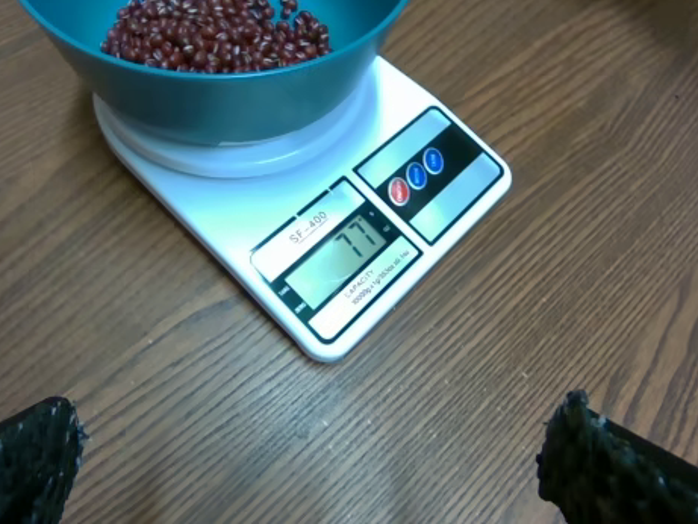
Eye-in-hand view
- teleop check: sideways distance from claw to the white scale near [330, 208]? (in millimeters)
- 5 mm to the right
- For alignment with the display, would you move the gripper left or right?
- Right
- Determine the lateral and vertical displacement of the end effector required to align it with the teal bowl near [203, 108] in the gripper's frame. (in millimeters)
- 43 mm to the left / 40 mm up
- Is the gripper going to be short of the teal bowl even after moving 60 mm in the direction it points?
- Yes
- How far must you still advance to be level with the white scale? (in millimeters)
- 154 mm
